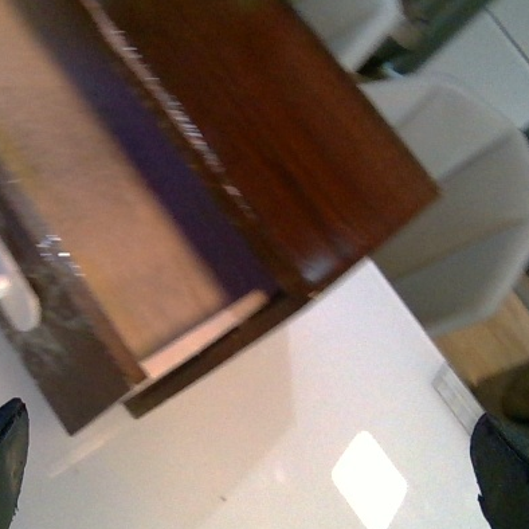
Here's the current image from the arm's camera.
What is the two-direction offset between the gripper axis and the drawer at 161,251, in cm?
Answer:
3.8 left / 7.7 down
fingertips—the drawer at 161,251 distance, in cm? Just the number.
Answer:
26.4
